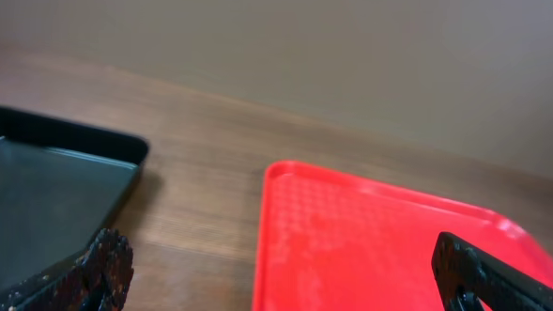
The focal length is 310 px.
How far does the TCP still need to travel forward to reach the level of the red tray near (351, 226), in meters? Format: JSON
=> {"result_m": 0.222}
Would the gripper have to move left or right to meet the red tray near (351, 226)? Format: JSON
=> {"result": "right"}
